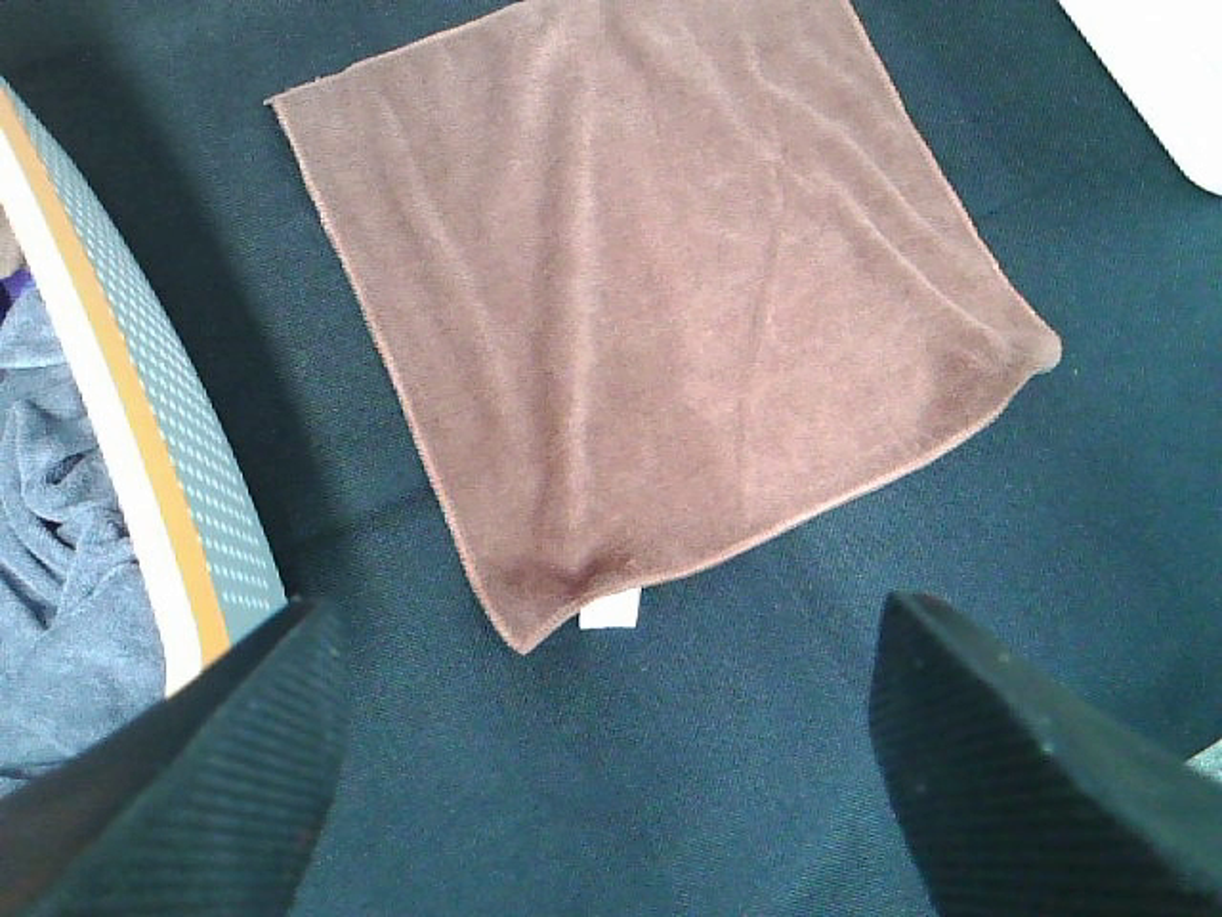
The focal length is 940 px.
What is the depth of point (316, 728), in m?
0.107
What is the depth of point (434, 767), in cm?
44.6
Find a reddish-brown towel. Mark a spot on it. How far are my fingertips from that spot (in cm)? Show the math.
Where the fingertips would meet: pixel (606, 664), depth ≈ 12.1 cm
Reddish-brown towel: pixel (684, 297), depth ≈ 51.0 cm
Forward = object depth - fingertip depth = 51.0 - 12.1 = 38.9 cm
Right of the fingertips ≈ 4.2 cm
Down from the fingertips ≈ -9.7 cm
Straight-line distance = √(forward² + right² + down²) = √(38.9² + 4.2² + (-9.7)²) = 40.3 cm
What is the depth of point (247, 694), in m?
0.091
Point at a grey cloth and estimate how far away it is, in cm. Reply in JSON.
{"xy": [83, 663], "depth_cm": 36.2}
